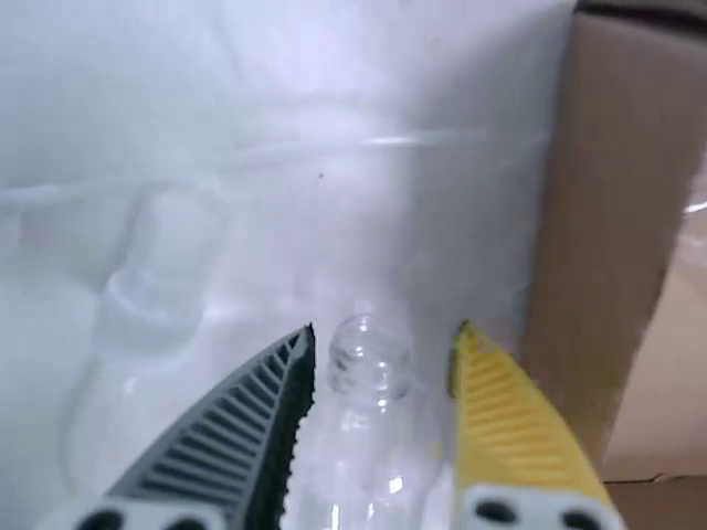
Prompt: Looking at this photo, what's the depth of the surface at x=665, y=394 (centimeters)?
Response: 14.9 cm

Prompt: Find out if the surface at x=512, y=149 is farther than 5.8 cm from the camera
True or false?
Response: True

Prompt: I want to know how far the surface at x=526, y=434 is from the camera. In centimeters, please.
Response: 9.3 cm

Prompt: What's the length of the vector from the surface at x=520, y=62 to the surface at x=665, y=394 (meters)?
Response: 0.108 m

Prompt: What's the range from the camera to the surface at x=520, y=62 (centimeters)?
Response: 10.7 cm

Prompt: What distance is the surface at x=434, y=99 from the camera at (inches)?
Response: 4.3 in

